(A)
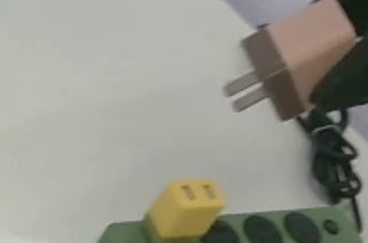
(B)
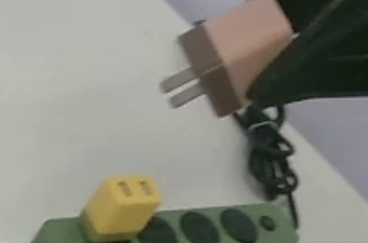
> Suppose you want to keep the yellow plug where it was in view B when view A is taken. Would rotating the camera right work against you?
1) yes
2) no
2)
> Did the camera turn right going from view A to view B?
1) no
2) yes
2)
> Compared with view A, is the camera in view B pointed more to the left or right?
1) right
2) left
1)
